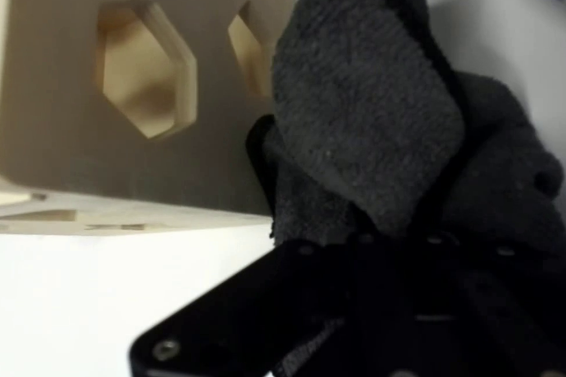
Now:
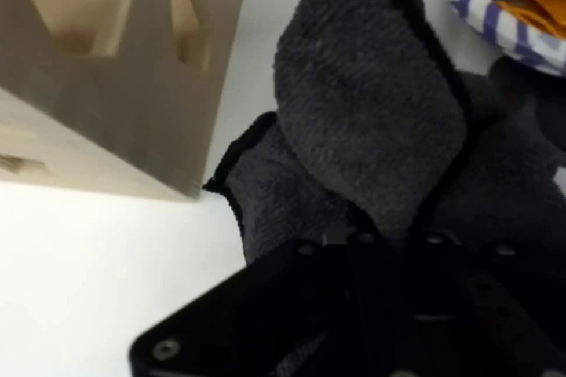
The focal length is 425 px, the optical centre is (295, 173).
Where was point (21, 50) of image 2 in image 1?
[119, 154]
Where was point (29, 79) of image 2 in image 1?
[133, 177]
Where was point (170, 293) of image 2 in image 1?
hidden
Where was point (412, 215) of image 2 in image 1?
moved
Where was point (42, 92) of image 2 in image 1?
[146, 183]
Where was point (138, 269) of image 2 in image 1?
hidden
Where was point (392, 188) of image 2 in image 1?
moved
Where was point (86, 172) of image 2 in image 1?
[199, 222]
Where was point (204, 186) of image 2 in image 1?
hidden
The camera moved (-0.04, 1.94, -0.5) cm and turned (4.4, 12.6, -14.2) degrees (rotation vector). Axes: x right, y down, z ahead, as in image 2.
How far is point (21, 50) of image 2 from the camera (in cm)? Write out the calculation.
In image 1: (119, 154)
Lens distortion: small
Corrected for the turn = (119, 154) rotated by (-4.4, -12.6, 14.2) degrees = (6, 126)
Shift in y = 126 - 50 = 76 px
Pixels from centre = 126 - 173 = -47 px
Depth = (focal length × move down - pixels from centre × move ahead) / shift = (425 × 1.94 - (-47) × (-0.5)) / 76 = (824.5 - 23.5) / 76 = 801 / 76 = 10.5 cm
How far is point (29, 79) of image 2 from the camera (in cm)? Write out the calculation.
In image 1: (133, 177)
Lens distortion: small
Corrected for the turn = (133, 177) rotated by (-4.4, -12.6, 14.2) degrees = (15, 155)
Shift in y = 155 - 79 = 76 px
Pixels from centre = 155 - 173 = -18 px
Depth = (focal length × move down - pixels from centre × move ahead) / shift = (425 × 1.94 - (-18) × (-0.5)) / 76 = (824.5 - 9) / 76 = 815.5 / 76 = 10.7 cm
